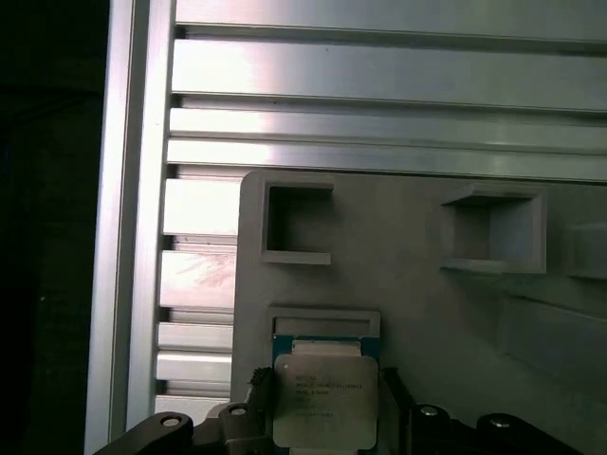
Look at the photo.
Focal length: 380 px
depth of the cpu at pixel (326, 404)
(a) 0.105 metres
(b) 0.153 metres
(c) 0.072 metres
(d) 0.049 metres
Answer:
(b) 0.153 metres
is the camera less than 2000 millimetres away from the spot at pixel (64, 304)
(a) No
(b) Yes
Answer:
(b) Yes
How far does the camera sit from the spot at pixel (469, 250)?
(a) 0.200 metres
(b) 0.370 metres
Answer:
(a) 0.200 metres
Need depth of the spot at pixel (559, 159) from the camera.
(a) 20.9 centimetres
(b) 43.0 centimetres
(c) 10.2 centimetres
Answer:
(a) 20.9 centimetres
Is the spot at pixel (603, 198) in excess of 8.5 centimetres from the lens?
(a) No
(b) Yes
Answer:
(b) Yes
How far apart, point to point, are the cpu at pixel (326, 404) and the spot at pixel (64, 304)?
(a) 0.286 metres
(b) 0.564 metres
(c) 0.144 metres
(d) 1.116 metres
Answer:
(d) 1.116 metres
